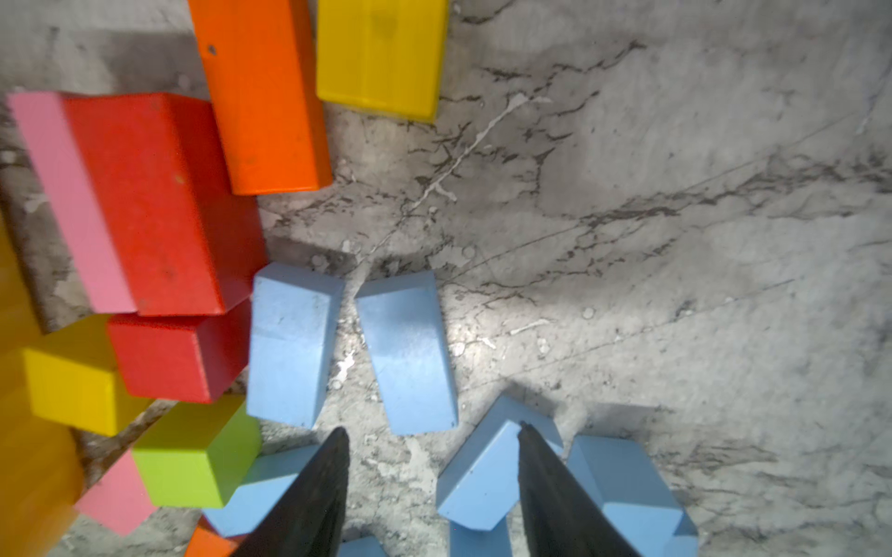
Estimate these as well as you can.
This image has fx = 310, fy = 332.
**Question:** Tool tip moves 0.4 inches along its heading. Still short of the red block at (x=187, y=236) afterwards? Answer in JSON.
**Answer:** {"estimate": true}

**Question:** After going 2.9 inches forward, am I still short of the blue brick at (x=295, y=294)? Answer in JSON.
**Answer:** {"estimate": false}

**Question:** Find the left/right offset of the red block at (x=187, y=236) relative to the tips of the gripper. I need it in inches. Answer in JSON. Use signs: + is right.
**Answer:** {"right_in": -2.9}

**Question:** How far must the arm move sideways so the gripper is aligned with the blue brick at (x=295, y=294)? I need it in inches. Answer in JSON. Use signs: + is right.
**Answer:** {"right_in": -2.0}

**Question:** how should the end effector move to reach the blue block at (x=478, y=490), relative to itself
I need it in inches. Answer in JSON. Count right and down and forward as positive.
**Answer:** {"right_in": 0.7, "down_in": 2.2, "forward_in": 0.8}

